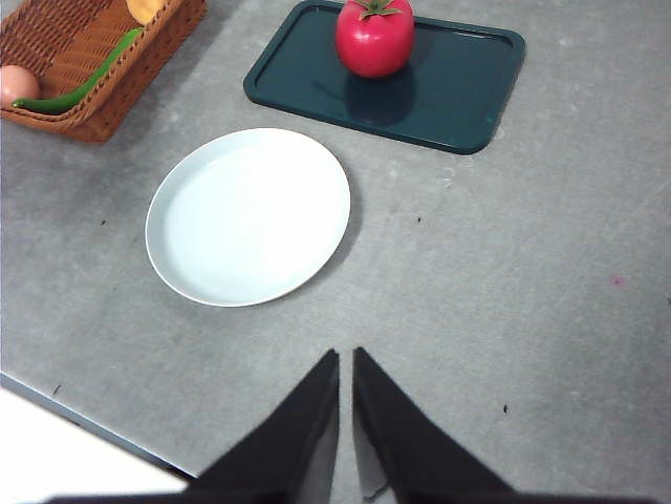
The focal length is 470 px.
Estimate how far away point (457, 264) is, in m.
0.387
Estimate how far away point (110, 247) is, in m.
0.444
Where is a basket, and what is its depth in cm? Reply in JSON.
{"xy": [94, 53], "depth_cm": 57.6}
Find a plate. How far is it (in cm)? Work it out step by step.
Pixel: (250, 216)
Opposite edges: (147, 251), (349, 184)
Span in pixels = √((349 − 147)² + (251 − 184)²) = 213 px
True span ≈ 18.7 cm
Distance = focal length × true span ÷ span in pixels = 470 × 18.7 ÷ 213 = 41.3 cm
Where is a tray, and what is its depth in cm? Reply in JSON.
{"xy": [451, 89], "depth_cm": 47.0}
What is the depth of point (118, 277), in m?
0.427
